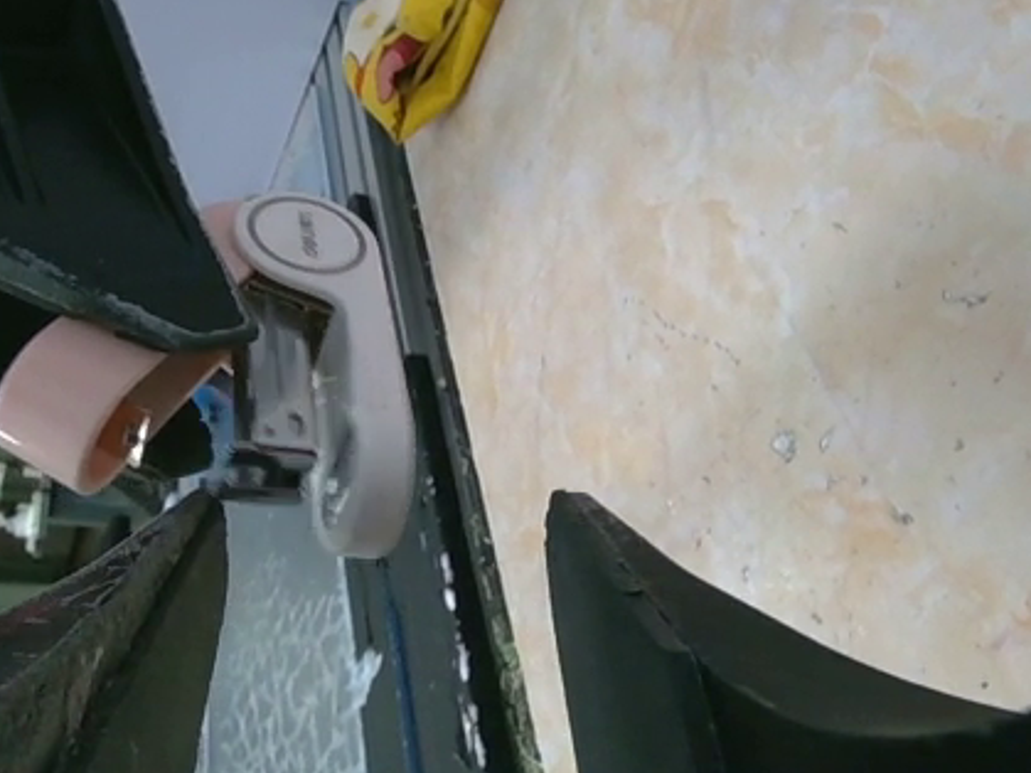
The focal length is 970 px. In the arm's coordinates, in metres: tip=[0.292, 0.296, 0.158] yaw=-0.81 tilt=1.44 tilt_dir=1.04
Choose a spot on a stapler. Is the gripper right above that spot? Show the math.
Stapler: pixel (326, 432)
Going straight down, the gripper lands at: (391, 508)
Offset right in the image ≈ 0.003 m
Offset up in the image ≈ 0.010 m
Image right, in the arm's axes = (cos(yaw), sin(yaw)) = (cos(-0.81), sin(-0.81)) = (0.689, -0.724)
Image up, in the arm's axes = (-sin(yaw), cos(yaw)) = (0.724, 0.689)
Move = offset right · image right + offset up · image up = 0.003 · (0.689, -0.724) + 0.010 · (0.724, 0.689) = (0.009, 0.005) m
Target = tip + move = (0.292, 0.296) + (0.009, 0.005) = (0.301, 0.301) m
Distance to move = √(0.009² + 0.005²) = 0.010 m
Lined up (within 0.02 m)? 0.010 < 0.02, so yes
